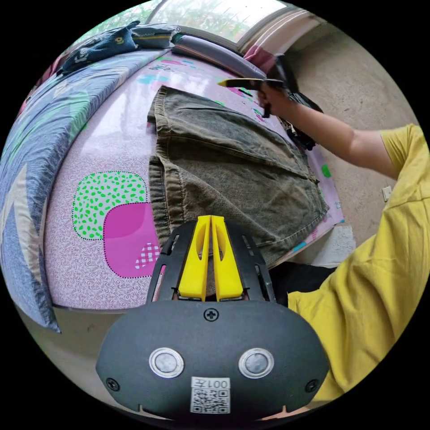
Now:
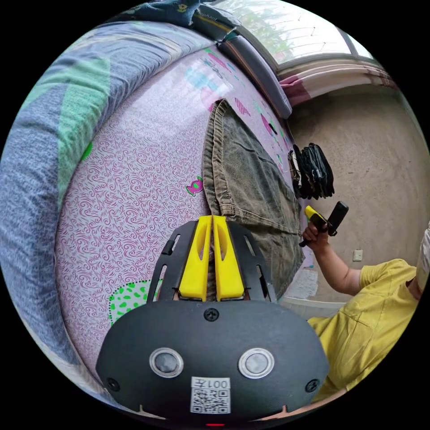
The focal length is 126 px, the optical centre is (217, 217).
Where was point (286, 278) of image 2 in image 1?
[303, 222]
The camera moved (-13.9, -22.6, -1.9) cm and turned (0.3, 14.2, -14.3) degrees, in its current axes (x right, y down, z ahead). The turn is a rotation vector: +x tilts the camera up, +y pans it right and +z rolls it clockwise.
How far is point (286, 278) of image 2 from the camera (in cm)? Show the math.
Same point in image 1: (303, 222)
Lens distortion: too large to triangulate
Estimated depth: about 55.4 cm
